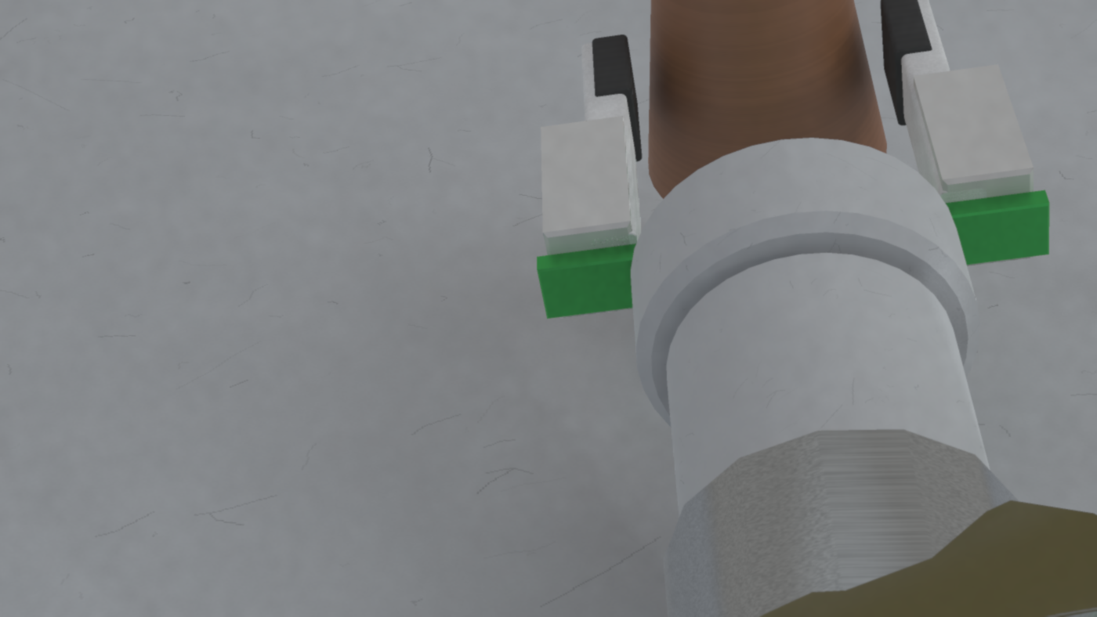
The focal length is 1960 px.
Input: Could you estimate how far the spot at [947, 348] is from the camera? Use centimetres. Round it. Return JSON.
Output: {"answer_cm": 42}
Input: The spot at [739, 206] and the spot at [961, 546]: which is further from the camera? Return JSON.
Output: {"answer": "spot at [739, 206]"}
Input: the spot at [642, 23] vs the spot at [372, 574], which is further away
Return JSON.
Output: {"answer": "spot at [642, 23]"}
